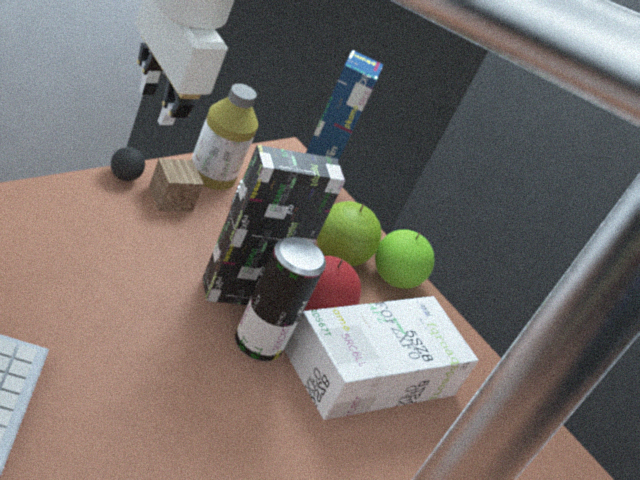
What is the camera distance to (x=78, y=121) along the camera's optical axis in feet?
5.307

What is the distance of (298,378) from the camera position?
1.051m

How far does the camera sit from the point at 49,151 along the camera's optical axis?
1624mm

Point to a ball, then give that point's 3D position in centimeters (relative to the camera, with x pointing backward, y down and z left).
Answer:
[127, 164], at (-115.9, -8.6, 21.9)

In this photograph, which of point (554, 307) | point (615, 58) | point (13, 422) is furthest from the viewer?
point (13, 422)

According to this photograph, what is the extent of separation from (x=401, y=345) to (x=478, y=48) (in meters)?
2.759

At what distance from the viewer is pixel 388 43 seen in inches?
134.41

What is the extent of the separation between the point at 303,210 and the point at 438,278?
747 millimetres

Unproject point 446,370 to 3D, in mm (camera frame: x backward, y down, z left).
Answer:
(-1066, 136, -132)

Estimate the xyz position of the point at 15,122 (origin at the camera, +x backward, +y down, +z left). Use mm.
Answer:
(-1537, -177, 459)

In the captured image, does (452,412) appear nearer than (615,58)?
No

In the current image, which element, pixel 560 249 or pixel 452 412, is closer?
pixel 452 412

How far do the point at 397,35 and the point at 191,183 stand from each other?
8.032 feet

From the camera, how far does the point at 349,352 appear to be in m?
1.019

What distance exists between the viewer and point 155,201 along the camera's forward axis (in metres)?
1.177

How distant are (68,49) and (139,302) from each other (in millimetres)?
598

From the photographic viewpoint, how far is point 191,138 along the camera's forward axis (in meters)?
2.588

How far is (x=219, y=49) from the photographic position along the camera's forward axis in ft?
3.024
